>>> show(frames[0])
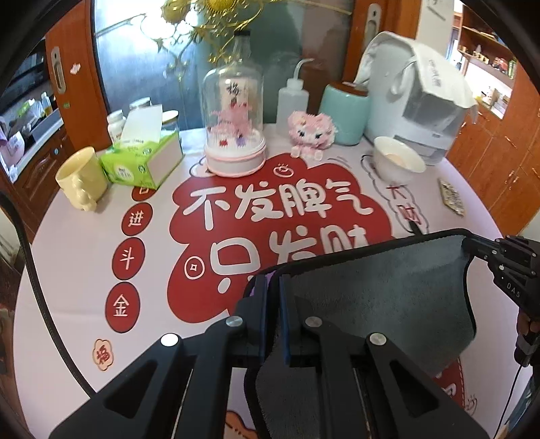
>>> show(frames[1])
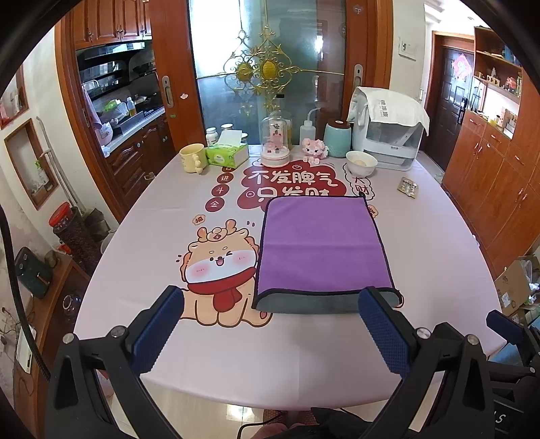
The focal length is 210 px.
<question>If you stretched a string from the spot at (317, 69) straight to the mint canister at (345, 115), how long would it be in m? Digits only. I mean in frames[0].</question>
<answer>0.154</answer>
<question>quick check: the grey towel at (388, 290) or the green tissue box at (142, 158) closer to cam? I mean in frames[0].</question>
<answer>grey towel</answer>
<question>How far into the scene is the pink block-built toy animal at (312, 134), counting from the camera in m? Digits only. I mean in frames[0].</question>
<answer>0.338</answer>
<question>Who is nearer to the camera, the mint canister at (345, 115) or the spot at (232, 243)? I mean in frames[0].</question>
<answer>spot at (232, 243)</answer>
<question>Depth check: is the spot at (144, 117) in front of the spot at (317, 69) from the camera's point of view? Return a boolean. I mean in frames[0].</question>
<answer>True</answer>
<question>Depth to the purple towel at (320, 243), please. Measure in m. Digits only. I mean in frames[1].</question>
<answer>0.465</answer>
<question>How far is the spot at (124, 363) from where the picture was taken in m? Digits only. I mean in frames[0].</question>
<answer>0.149</answer>
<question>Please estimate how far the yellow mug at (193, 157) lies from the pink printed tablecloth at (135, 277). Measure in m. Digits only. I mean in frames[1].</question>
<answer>0.433</answer>
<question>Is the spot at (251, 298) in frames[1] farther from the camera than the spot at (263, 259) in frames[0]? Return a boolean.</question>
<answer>True</answer>
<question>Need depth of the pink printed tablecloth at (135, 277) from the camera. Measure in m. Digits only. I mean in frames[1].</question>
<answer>0.416</answer>
